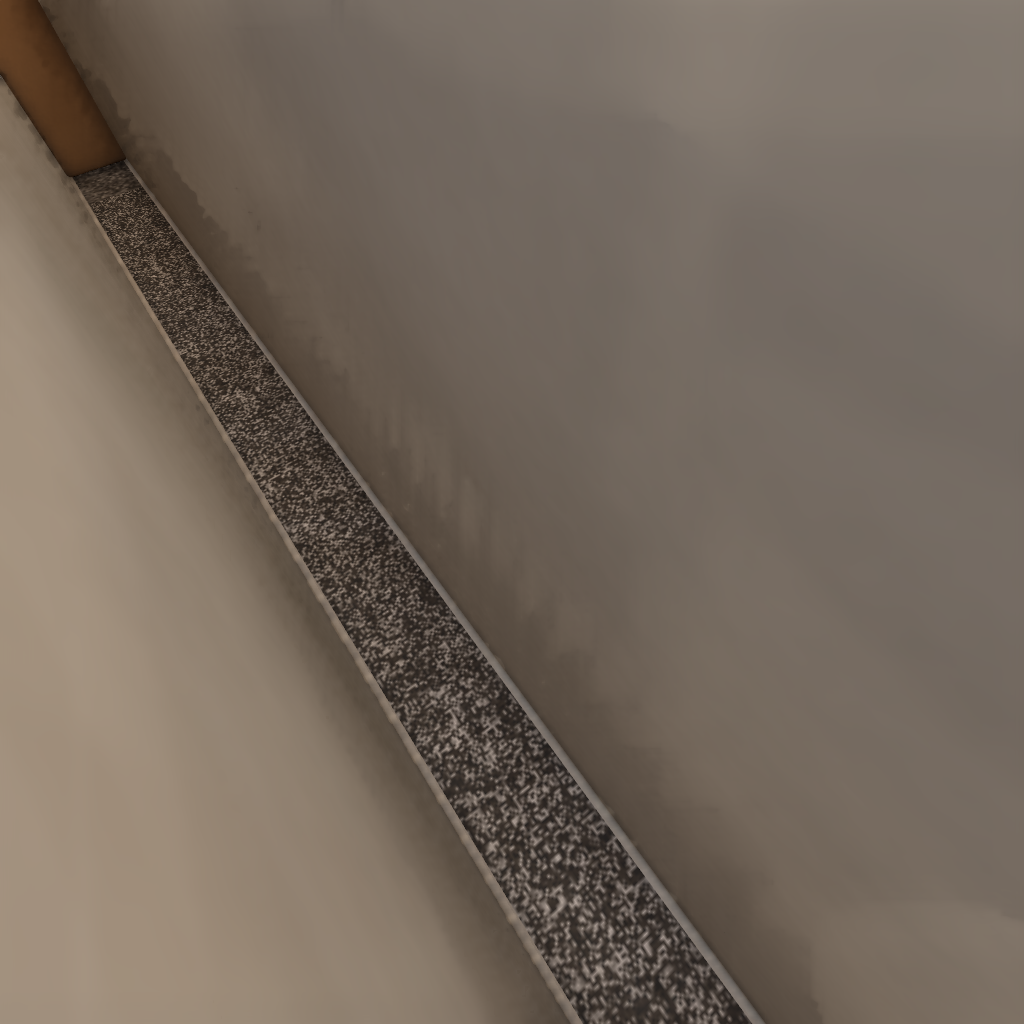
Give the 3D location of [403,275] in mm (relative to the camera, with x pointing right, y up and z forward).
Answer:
(-62, 136, 336)

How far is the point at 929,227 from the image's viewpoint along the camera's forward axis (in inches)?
4.15

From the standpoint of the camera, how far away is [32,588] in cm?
9.6

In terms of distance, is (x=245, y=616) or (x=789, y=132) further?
(x=245, y=616)

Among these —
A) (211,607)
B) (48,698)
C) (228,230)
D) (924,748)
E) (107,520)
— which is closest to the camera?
(48,698)

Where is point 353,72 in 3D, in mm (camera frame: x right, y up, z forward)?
(-70, 193, 257)

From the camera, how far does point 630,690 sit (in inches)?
15.31

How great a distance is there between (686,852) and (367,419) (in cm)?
53.2

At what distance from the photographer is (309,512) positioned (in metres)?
0.964

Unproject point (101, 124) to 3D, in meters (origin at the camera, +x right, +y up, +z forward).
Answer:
(-1.100, 1.039, 1.564)

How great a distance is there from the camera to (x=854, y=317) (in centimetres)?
12.6

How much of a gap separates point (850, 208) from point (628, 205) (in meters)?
0.065

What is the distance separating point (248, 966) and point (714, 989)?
28.47 inches

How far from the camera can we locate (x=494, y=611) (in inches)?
25.16

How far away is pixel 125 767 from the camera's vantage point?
0.090m

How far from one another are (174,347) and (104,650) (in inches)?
51.61

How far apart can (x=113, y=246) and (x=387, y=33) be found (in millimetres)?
1578

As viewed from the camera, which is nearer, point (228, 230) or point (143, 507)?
point (143, 507)

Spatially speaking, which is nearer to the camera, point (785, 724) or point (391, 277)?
point (785, 724)

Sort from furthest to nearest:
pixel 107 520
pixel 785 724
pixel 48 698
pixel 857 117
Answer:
pixel 785 724
pixel 107 520
pixel 857 117
pixel 48 698

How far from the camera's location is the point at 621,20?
0.443ft

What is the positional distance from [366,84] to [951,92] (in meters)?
0.239

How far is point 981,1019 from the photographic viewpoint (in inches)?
9.27
